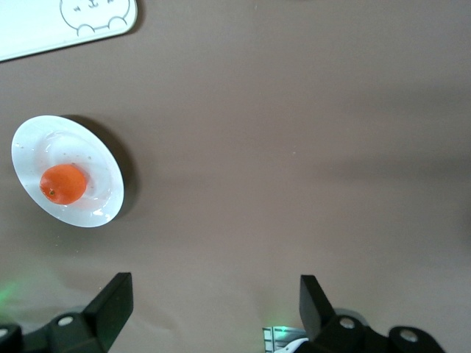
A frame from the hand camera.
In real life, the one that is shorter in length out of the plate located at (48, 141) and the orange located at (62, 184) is the orange.
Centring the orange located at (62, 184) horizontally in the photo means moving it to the right.
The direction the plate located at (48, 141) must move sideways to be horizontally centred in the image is right.
